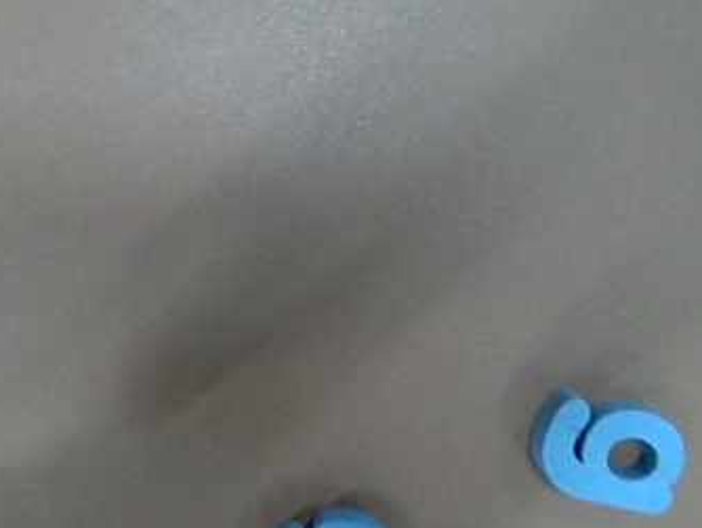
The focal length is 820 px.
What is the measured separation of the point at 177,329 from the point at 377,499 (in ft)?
0.21

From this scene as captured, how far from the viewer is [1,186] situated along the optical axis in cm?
17.6

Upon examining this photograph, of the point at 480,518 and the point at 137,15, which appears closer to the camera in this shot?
the point at 137,15

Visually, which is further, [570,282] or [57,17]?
[570,282]

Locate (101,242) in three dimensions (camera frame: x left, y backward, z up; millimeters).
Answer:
(57, -181, 5)

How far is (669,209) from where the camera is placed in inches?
7.76

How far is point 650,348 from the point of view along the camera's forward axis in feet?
0.66

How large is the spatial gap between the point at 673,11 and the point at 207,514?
0.513 ft

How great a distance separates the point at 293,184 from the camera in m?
0.18

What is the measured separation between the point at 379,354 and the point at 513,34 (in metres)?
0.08

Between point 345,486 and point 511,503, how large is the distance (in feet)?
0.13

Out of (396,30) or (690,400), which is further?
(690,400)

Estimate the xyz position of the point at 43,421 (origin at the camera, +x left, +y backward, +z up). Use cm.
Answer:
(7.3, -18.4, -3.7)

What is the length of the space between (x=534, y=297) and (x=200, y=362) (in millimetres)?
79

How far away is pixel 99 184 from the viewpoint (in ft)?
0.59

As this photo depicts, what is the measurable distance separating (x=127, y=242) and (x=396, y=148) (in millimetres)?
65

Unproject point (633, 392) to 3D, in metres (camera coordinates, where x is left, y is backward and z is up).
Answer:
(-0.065, -0.202, -0.030)

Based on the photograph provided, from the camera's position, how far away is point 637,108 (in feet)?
0.63

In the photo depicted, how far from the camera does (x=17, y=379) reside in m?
0.18

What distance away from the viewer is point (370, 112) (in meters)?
0.18

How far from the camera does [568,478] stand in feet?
0.64
